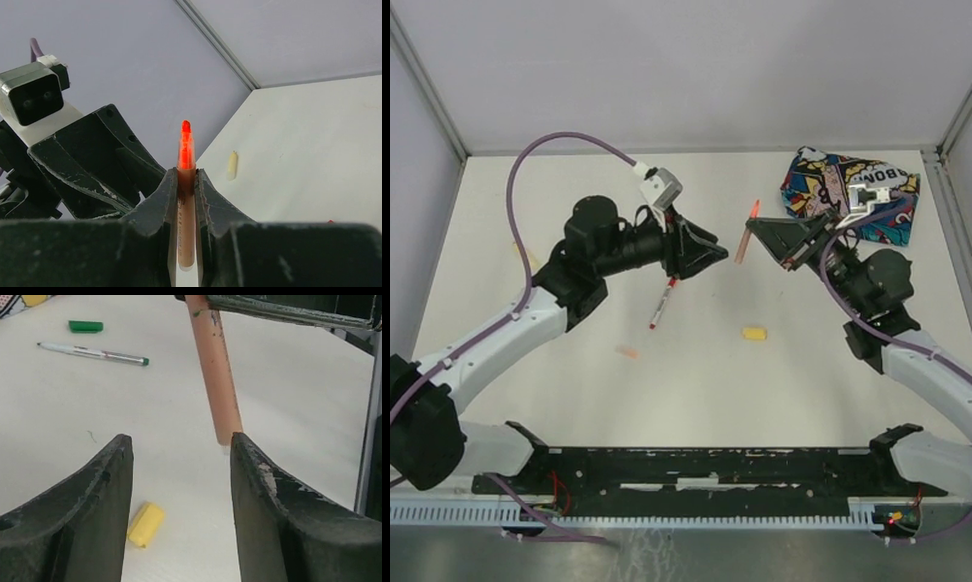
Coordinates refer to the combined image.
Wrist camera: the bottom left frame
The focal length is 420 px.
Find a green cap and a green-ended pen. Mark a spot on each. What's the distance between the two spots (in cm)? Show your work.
Green cap: pixel (84, 326), depth ≈ 51.5 cm
Green-ended pen: pixel (94, 354), depth ≈ 50.0 cm
Difference in the image plane ≈ 3.9 cm
Depth difference = 51.5 - 50.0 = 1.5 cm
Straight-line distance = √(difference in the image plane² + depth difference²) = √(3.9² + 1.5²) = 4.2 cm
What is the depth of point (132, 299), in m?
0.579
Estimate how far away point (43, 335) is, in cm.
49.9
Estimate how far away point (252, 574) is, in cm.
9.5
